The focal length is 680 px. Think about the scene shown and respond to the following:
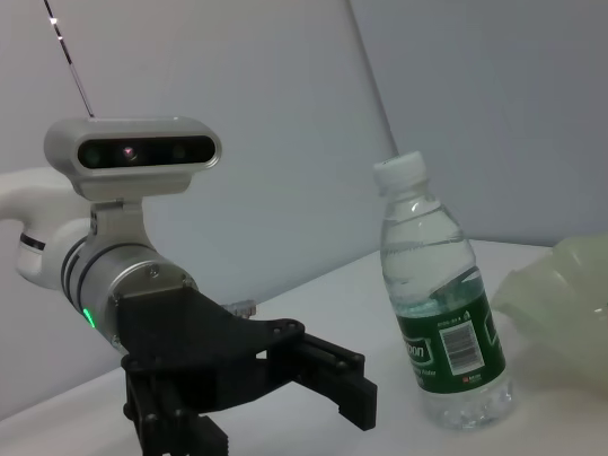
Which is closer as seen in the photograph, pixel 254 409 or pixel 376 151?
pixel 254 409

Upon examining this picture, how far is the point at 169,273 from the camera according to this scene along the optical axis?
384 millimetres

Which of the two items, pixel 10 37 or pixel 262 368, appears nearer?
pixel 262 368

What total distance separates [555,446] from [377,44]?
0.61 meters

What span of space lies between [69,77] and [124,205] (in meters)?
0.45

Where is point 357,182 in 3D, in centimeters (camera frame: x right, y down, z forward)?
(7.3, -6.2, 93.3)

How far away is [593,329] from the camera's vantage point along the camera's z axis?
1.621 ft

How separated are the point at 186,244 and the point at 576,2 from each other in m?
0.51

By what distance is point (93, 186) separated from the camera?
0.36 metres

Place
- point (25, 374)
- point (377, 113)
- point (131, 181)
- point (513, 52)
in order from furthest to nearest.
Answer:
1. point (377, 113)
2. point (25, 374)
3. point (513, 52)
4. point (131, 181)

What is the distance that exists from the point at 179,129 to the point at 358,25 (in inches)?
23.29

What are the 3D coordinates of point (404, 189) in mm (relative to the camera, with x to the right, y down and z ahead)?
(61, -24, 415)

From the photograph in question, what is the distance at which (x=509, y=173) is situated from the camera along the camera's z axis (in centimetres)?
74.7

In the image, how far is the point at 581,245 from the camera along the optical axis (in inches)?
21.19

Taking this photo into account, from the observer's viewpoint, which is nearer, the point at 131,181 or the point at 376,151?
the point at 131,181

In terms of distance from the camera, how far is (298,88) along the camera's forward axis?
0.89m

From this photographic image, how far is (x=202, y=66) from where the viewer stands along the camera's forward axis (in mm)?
846

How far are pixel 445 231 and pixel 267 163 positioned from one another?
495 mm

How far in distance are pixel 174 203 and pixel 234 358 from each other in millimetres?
564

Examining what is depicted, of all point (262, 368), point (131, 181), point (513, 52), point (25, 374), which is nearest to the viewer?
point (262, 368)

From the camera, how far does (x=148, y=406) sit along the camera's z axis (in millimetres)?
286

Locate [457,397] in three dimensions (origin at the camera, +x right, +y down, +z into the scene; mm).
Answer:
(96, 106, 427)

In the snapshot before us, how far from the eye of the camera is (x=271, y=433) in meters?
0.52
